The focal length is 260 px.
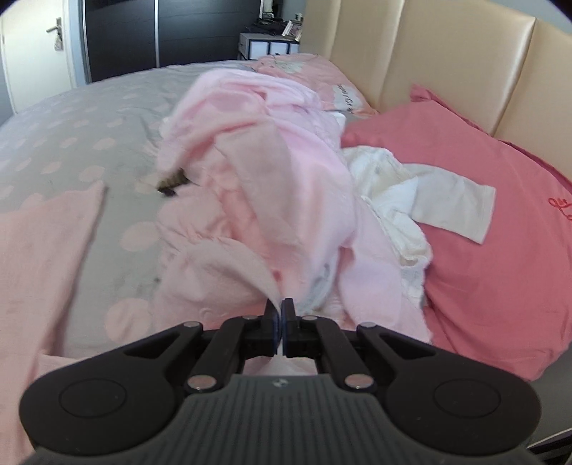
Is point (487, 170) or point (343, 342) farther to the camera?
point (487, 170)

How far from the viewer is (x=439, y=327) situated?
304 mm

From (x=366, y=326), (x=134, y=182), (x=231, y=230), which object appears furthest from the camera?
(x=134, y=182)

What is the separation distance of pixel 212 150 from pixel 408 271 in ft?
0.93

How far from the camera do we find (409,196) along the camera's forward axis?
0.38 metres

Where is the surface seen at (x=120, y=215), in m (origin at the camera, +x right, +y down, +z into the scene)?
(-0.283, -0.043, 0.411)

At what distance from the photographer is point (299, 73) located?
0.90 meters

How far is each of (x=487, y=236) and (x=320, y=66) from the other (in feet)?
3.25

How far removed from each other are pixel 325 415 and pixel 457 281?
35.3 cm

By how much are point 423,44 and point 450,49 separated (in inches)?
4.60

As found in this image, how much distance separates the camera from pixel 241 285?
0.14 m

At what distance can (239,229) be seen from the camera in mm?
206

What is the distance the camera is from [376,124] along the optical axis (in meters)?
0.53

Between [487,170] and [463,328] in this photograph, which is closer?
[463,328]

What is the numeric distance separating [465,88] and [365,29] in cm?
55.3

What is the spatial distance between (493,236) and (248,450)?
16.10 inches

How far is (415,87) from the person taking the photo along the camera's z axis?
2.060ft

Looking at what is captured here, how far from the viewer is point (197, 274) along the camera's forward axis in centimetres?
14.4

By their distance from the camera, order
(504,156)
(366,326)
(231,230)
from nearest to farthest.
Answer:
(366,326), (231,230), (504,156)

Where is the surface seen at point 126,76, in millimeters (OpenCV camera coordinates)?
(-833, -877, 1061)

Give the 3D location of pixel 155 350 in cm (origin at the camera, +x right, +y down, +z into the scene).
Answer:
(-3.9, 3.4, 7.2)

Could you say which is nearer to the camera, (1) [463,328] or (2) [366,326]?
(2) [366,326]

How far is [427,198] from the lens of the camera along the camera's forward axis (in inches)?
14.74
